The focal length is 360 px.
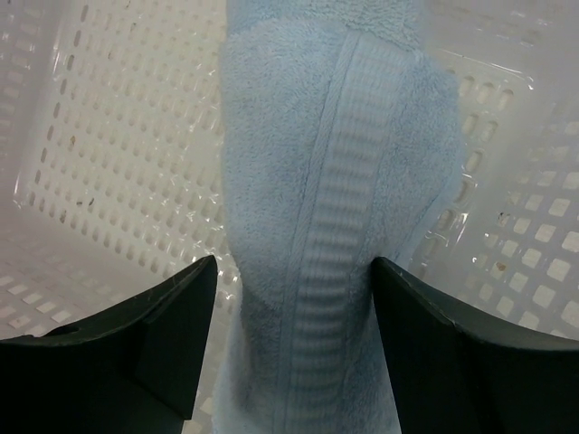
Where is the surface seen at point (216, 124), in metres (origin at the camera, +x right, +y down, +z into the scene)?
(-0.046, -0.057, 0.206)

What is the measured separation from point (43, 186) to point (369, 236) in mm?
232

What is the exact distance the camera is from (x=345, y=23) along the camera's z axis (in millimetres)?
125

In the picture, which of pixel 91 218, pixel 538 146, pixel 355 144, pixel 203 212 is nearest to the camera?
pixel 355 144

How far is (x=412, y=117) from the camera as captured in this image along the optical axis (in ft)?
0.428

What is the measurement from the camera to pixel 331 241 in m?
0.126

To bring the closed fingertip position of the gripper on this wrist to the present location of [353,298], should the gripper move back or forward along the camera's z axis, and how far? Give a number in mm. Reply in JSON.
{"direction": "back", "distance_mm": 18}

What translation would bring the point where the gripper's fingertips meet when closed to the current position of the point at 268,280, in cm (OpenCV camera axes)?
(-0.9, 0.3, -2.3)

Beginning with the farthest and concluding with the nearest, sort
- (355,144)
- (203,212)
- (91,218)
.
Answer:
(91,218) → (203,212) → (355,144)

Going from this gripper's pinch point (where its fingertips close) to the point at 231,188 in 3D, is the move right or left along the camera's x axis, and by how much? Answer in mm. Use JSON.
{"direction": "left", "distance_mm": 23}

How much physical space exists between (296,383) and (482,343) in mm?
86

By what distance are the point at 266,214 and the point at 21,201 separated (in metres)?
0.222

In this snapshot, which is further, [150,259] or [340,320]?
[150,259]

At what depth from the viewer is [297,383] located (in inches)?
5.18

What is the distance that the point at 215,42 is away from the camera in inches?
7.86

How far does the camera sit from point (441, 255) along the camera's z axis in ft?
0.602

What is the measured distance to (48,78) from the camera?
23.1 cm

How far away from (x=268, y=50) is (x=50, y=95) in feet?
0.620

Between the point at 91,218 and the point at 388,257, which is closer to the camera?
the point at 388,257

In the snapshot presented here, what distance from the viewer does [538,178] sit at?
170 millimetres

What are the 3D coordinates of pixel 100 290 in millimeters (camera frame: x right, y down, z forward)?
(-132, 46, 238)

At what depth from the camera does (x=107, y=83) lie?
221 mm

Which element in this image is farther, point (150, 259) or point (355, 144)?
point (150, 259)

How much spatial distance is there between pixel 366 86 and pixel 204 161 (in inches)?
4.65

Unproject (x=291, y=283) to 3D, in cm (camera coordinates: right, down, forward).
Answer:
(-0.2, 2.1, 12.5)

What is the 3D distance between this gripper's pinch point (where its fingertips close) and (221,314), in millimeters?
89

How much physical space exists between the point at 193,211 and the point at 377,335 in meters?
0.132
